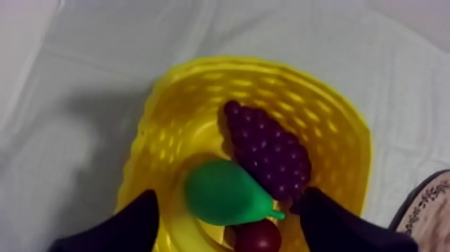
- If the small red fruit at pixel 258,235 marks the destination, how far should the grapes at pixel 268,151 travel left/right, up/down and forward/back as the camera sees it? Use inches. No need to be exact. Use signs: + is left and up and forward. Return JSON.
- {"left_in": 0, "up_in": -3, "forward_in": -1}
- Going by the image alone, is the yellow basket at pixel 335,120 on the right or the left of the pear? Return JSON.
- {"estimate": "right"}
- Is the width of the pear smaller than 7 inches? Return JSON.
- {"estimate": true}
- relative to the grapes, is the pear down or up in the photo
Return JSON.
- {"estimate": "down"}
